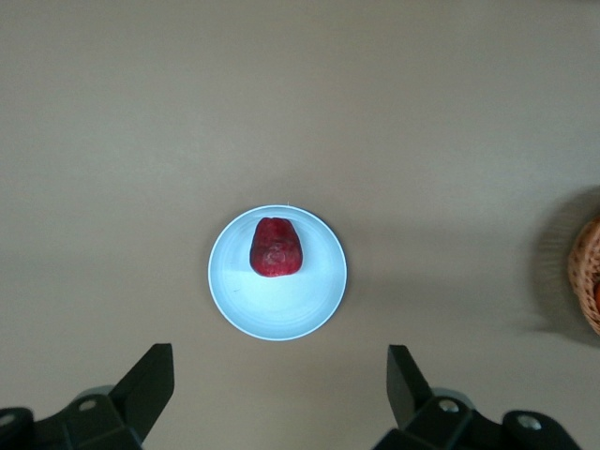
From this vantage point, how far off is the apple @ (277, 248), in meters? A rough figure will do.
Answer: 0.46 meters.
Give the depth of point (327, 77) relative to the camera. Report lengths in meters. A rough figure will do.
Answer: 0.52 meters.
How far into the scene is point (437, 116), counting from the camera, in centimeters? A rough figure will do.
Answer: 53 centimeters.
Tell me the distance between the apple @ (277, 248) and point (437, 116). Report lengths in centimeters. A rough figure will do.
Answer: 30 centimeters.
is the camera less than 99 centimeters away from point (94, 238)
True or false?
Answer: True.
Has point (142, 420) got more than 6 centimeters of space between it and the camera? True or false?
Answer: True.
